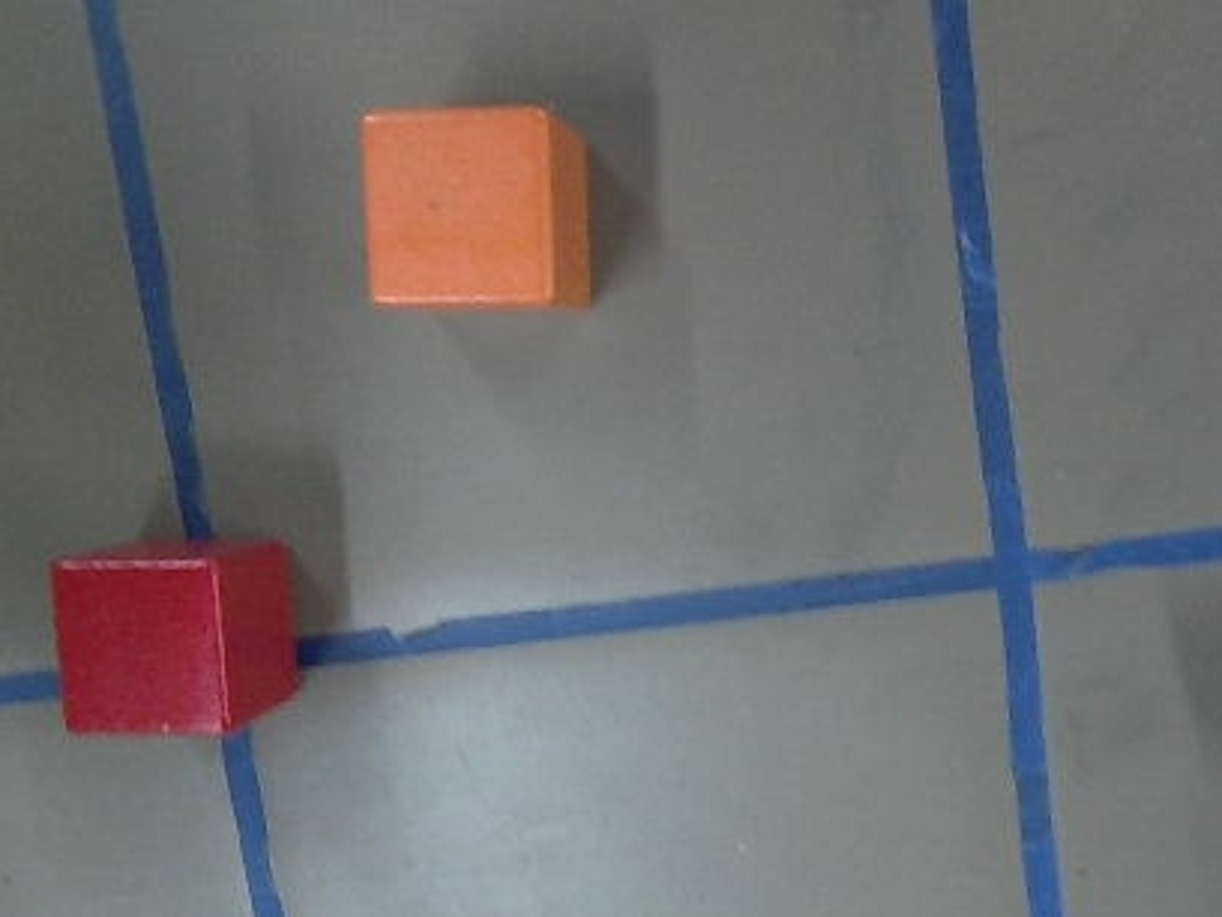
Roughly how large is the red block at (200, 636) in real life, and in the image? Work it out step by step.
Real size ≈ 6.4 cm
Edge pixels: (59, 647), (292, 630)
Apparent size = √((292 - 59)² + (647 - 630)²) = 234 px
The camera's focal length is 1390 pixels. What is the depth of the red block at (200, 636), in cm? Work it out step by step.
Depth = focal length · real size / apparent size = 1390 · 6.4 / 234 = 38.0 cm
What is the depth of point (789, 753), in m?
0.427
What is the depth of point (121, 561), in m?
0.383
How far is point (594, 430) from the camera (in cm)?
41.4
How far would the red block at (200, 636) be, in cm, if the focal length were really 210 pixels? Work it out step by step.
Depth = focal length · real size / apparent size = 210 · 6.4 / 234 = 5.7 cm
